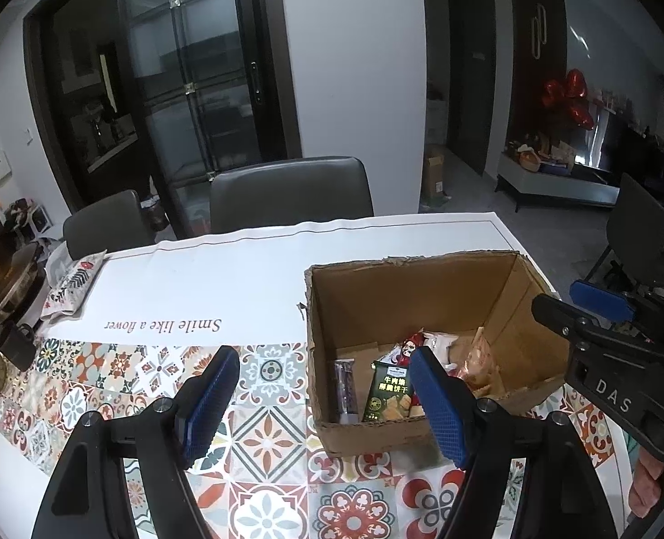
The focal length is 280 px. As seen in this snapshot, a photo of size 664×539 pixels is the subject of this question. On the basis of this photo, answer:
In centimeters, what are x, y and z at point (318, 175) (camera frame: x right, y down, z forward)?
(-2.9, -20.8, 59.3)

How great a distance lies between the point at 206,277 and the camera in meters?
0.486

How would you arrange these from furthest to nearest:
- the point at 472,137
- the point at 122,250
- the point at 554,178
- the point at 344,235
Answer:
the point at 472,137 → the point at 554,178 → the point at 122,250 → the point at 344,235

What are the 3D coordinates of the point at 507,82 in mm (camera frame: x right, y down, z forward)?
(1468, -1568, 1576)

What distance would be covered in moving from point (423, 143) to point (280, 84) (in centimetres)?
71.9

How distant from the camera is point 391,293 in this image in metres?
0.280

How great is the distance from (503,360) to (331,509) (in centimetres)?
26.9

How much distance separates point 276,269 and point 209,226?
4.289 feet

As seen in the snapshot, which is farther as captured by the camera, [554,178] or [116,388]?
[554,178]

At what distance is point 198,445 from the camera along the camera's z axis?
6.7 cm

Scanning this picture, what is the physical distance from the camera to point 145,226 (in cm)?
65.6

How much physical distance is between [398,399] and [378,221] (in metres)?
0.388

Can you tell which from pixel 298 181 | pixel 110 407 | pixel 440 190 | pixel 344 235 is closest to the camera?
pixel 110 407

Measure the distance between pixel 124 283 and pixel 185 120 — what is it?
1.039 m

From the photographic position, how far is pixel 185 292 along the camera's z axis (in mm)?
459

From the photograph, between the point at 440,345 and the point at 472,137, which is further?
the point at 472,137

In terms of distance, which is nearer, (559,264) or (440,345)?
(440,345)

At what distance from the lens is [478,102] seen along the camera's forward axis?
2183 millimetres

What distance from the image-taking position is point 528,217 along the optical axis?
1864mm

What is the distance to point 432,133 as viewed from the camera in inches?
118.39

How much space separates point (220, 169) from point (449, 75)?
2926mm

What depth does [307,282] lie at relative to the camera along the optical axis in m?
0.240

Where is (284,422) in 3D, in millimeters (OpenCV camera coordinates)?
(-55, 179, 288)
